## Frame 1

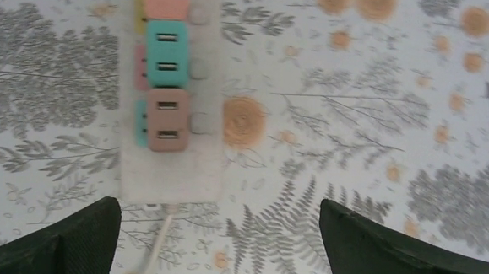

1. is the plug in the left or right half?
Left
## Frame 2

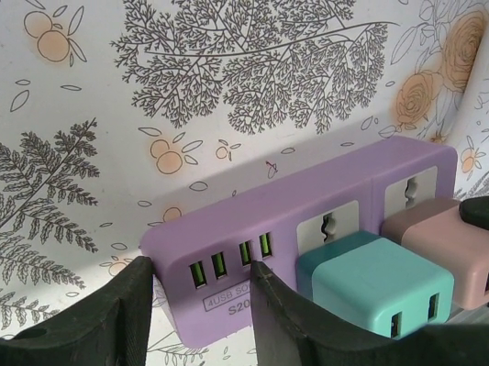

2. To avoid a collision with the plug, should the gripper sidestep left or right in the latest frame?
Left
